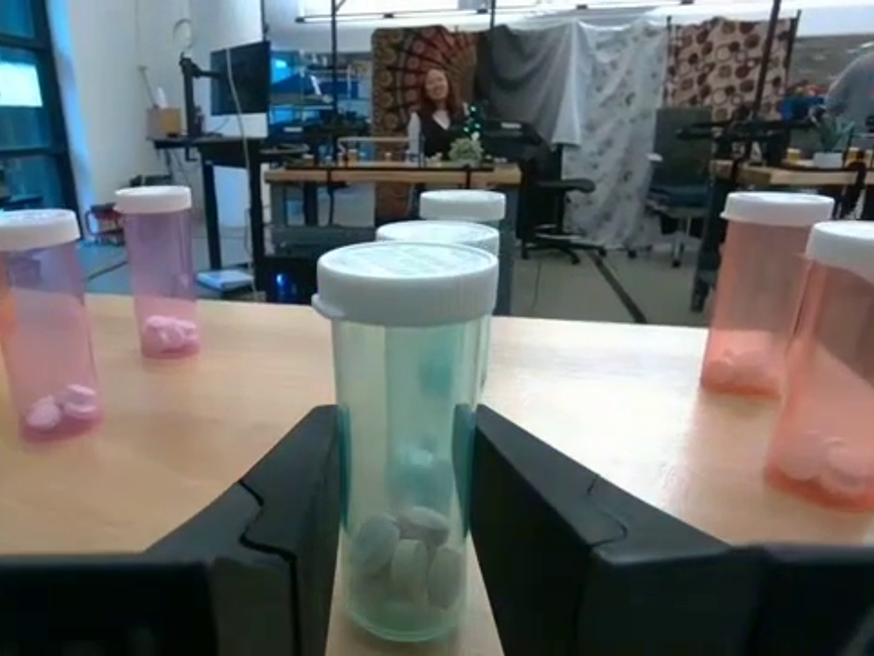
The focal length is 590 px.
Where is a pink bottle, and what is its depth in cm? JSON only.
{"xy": [20, 243], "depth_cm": 14.9}
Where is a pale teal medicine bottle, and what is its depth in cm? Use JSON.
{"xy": [405, 297], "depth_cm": 8.0}
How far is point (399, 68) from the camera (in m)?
4.717
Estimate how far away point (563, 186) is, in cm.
442.0
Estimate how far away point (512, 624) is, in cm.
7.9
